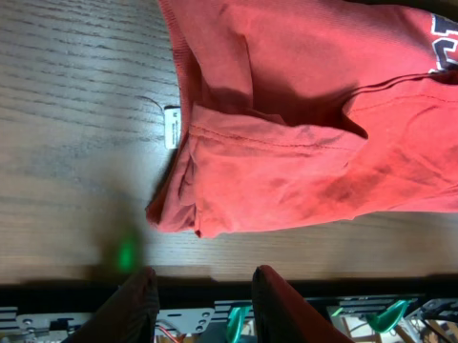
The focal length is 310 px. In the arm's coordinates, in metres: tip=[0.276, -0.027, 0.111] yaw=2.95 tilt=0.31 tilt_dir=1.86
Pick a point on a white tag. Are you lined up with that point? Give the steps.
White tag: pixel (172, 112)
Where the gripper would land: (175, 92)
Error right in the picture ≈ -0.002 m
Error up in the picture ≈ -0.014 m
Picture right, in the arm's axes = (cos(yaw), sin(yaw)) = (cos(2.95), sin(2.95)) = (-0.982, 0.190)
Picture up, in the arm's axes = (-sin(yaw), cos(yaw)) = (-0.190, -0.982)
Move = error right × picture right + error up × picture up = -0.002 × (-0.982, 0.190) + (-0.014) × (-0.190, -0.982) = (0.005, 0.013) m
New position = tip + move = (0.276, -0.027) + (0.005, 0.013) = (0.281, -0.014) m
Length of the move = √(0.005² + 0.013²) = 0.014 m
Lined up (within 0.02 m)? 0.014 < 0.02, so yes
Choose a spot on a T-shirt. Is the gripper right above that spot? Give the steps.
T-shirt: pixel (343, 94)
Where the gripper would land: (175, 92)
Error right in the picture ≈ 0.101 m
Error up in the picture ≈ 0.001 m
Picture right, in the arm's axes = (cos(yaw), sin(yaw)) = (cos(2.95), sin(2.95)) = (-0.982, 0.190)
Picture up, in the arm's axes = (-sin(yaw), cos(yaw)) = (-0.190, -0.982)
Move = error right × picture right + error up × picture up = 0.101 × (-0.982, 0.190) + 0.001 × (-0.190, -0.982) = (-0.099, 0.018) m
New position = tip + move = (0.276, -0.027) + (-0.099, 0.018) = (0.177, -0.009) m
Length of the move = √((-0.099)² + 0.018²) = 0.101 m
Lined up (within 0.02 m)? 0.101 ≥ 0.02, so no
